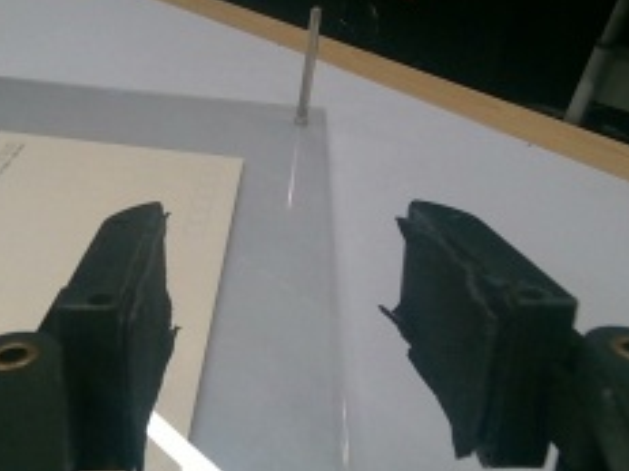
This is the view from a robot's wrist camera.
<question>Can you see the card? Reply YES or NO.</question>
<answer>YES.</answer>
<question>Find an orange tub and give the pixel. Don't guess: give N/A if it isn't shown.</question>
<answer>N/A</answer>
